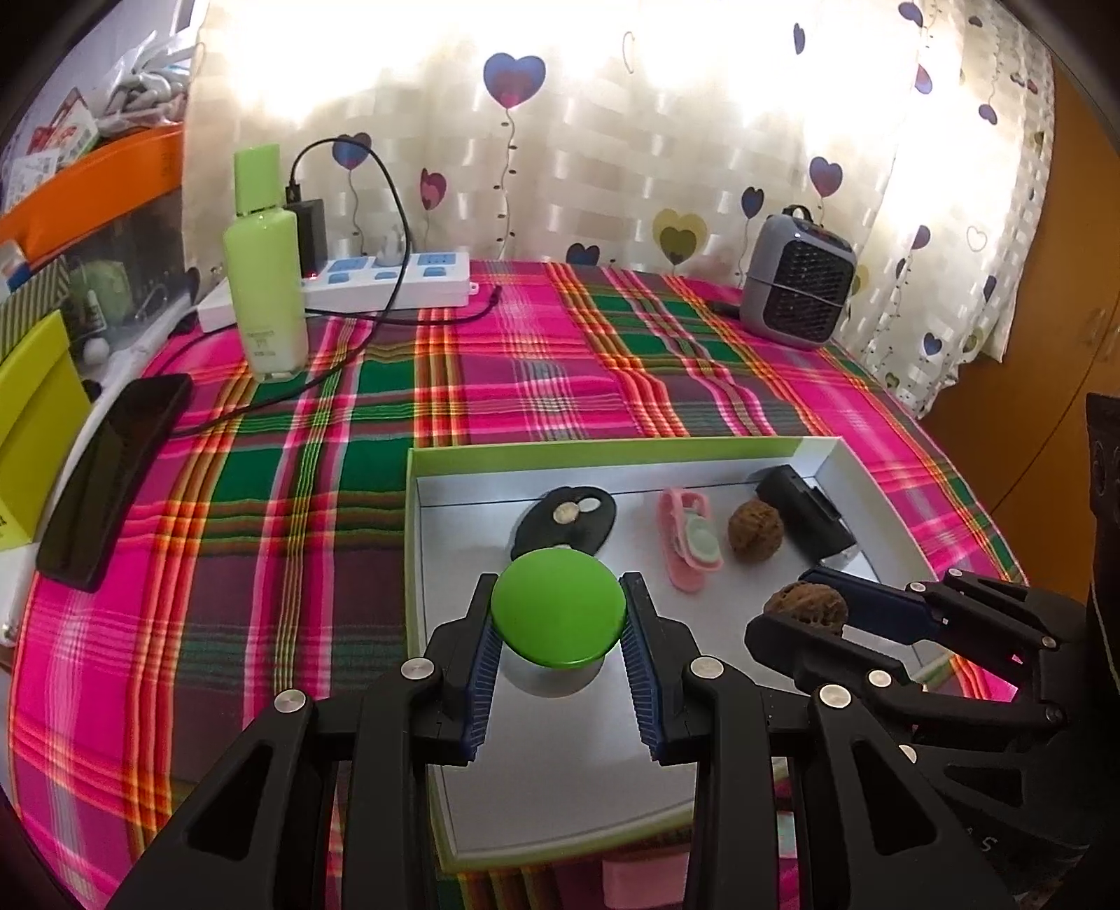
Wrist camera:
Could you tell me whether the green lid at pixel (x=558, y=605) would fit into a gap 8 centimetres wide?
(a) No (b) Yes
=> (b)
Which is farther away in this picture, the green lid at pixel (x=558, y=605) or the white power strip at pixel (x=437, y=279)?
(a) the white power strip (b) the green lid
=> (a)
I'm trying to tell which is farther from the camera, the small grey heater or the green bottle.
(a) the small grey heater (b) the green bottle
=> (a)
